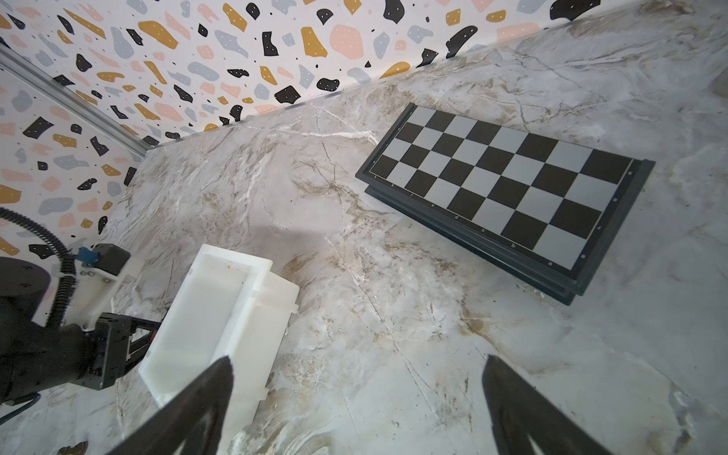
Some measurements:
Q1. Depth of the black-and-grey chequered board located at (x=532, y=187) from the viewer? Give it in cm. Say it as you would aloud.
A1. twenty-four centimetres

Q2. How far do the fingertips need to slide left or right to match up with the black-and-grey chequered board? Give it in cm. Say it as you would aloud.
A2. right: sixteen centimetres

